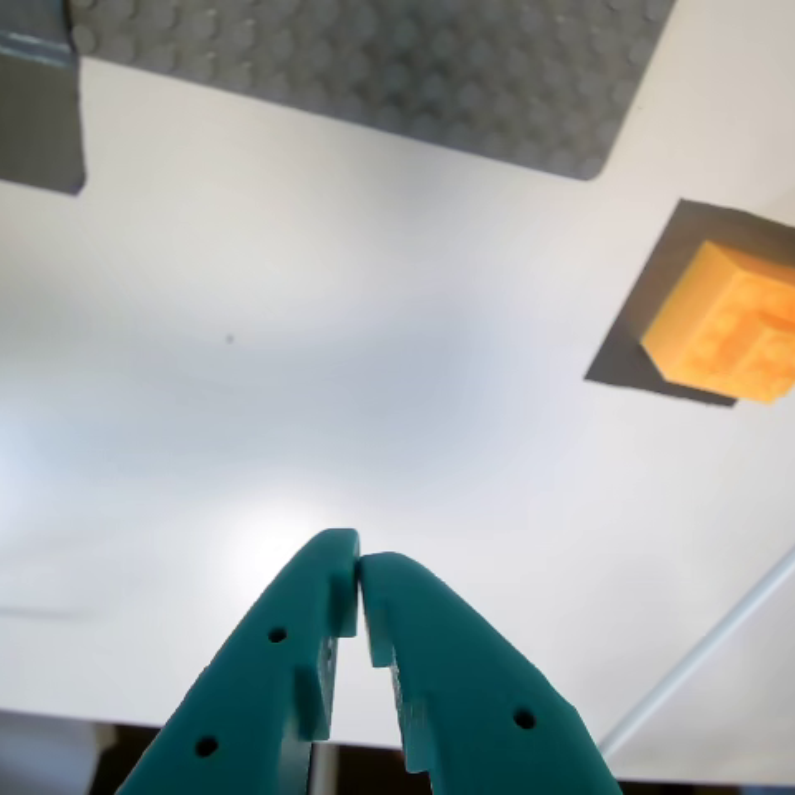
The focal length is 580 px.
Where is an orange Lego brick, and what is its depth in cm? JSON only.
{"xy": [746, 322], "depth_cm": 13.1}
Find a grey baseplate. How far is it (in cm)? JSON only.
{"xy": [514, 81], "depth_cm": 11.6}
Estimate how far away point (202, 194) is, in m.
0.132
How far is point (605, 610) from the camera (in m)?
0.234
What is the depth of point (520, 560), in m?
0.214
